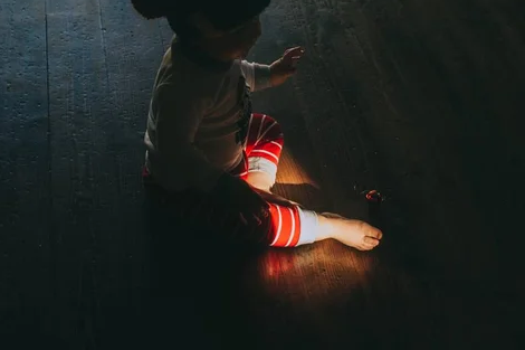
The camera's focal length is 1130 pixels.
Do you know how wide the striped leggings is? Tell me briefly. Probably around 0.21 m.
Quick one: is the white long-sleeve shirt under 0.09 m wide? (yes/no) no
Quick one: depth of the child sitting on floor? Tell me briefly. Estimated at 1.77 m.
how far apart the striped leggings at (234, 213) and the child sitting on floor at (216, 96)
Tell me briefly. Somewhere around 0.22 m.
